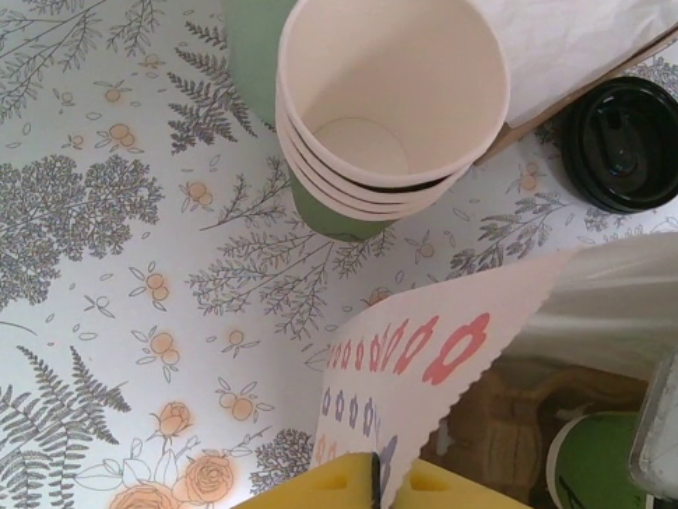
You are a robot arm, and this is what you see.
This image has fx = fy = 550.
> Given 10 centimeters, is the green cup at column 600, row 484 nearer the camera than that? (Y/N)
N.
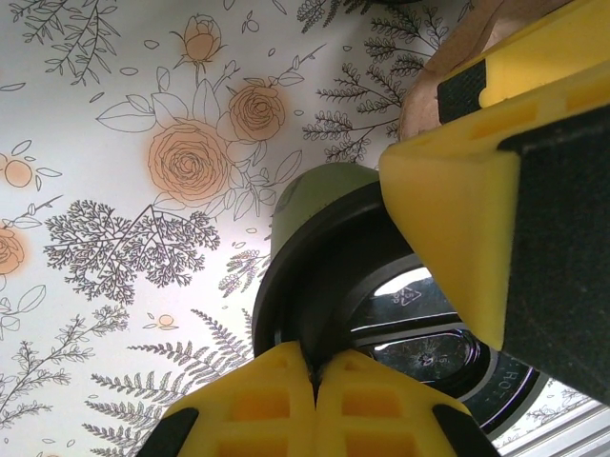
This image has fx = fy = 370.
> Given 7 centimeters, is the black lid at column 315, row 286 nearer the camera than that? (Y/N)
N.
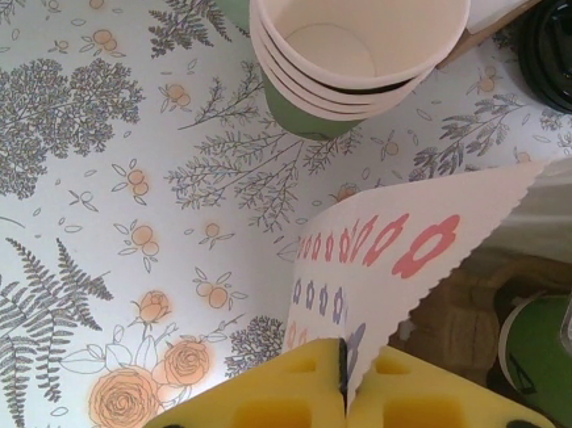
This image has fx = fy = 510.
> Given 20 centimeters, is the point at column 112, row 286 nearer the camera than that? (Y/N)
N.
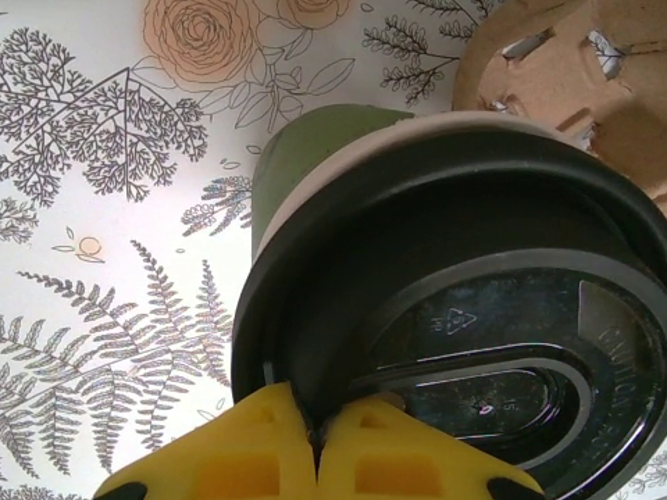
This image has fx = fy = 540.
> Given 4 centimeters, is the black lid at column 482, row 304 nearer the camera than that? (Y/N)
N.
